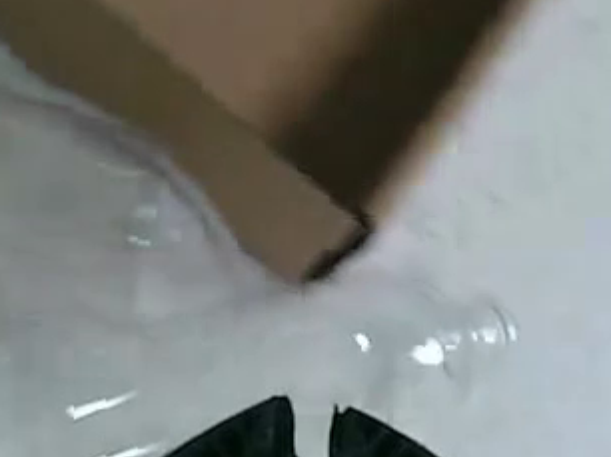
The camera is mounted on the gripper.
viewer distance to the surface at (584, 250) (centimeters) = 27.1
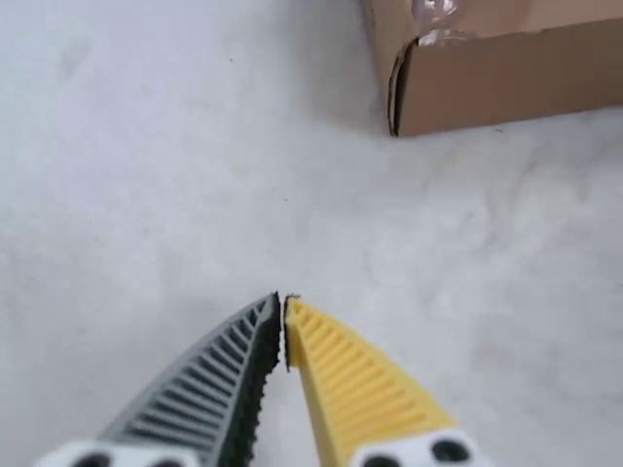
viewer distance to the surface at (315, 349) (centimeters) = 10.6
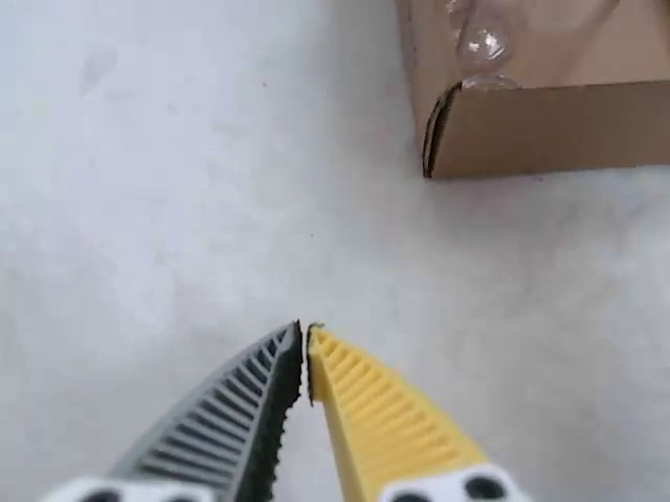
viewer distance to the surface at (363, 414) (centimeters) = 9.6
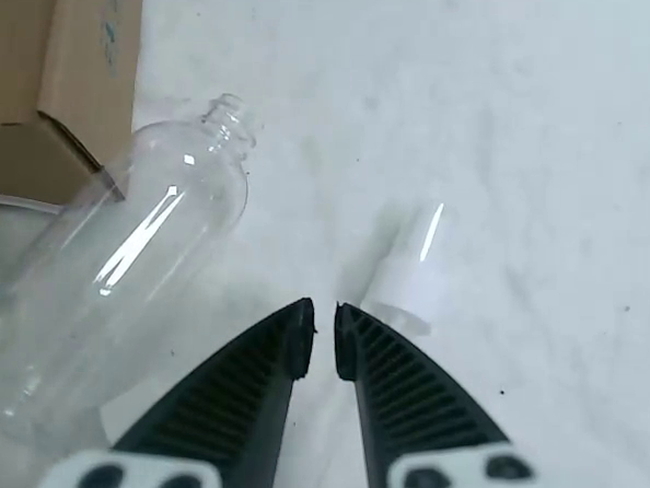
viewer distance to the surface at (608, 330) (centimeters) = 17.6
